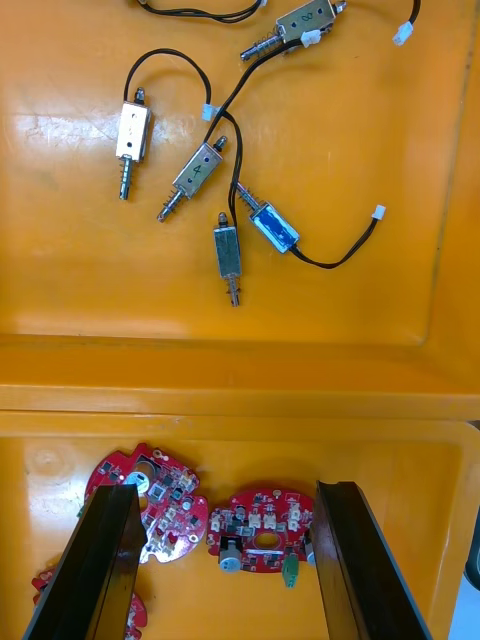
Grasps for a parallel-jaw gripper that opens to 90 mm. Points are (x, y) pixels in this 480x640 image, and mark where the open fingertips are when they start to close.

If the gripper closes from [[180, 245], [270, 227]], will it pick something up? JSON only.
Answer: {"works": false, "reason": "blocked"}

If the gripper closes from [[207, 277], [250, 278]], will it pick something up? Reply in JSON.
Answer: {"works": true}

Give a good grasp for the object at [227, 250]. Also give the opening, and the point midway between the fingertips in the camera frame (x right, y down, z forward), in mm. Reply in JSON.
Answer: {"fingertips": [[200, 261], [256, 257]], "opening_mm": 35, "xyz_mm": [-2, -32, 247]}

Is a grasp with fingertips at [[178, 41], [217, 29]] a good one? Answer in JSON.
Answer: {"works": false, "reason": "misses"}

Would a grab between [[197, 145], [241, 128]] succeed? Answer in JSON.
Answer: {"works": false, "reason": "slips"}

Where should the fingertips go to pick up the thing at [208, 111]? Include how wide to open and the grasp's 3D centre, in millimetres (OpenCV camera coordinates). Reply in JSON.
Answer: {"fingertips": [[180, 98], [229, 84]], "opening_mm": 29, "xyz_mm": [-14, -125, 223]}

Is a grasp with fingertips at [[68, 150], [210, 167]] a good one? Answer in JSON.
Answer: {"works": false, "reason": "blocked"}

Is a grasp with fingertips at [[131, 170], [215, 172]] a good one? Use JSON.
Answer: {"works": false, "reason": "finger_hits_object"}

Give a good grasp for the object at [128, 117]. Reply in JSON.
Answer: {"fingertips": [[103, 143], [164, 155]]}

